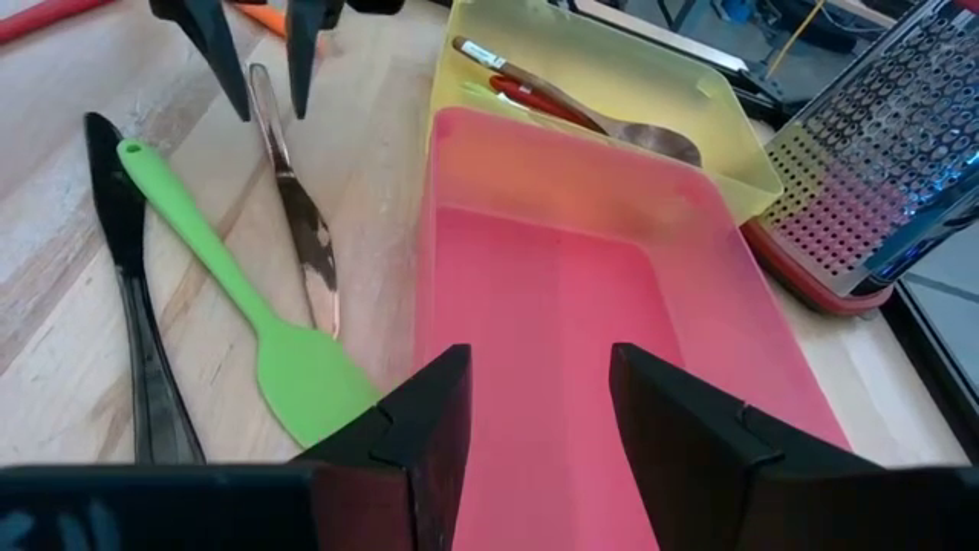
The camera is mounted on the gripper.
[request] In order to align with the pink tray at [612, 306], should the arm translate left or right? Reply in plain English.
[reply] With the gripper as reference, the pink tray at [612, 306] sits to the right.
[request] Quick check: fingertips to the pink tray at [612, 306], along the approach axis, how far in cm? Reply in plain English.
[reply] For the fingertips to be even with the pink tray at [612, 306], the arm must advance 19.5 centimeters.
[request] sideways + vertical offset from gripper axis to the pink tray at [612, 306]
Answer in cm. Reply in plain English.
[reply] Aligning the claw with the pink tray at [612, 306] in the end effector's frame takes 6.6 centimeters right and 7.4 centimeters down.
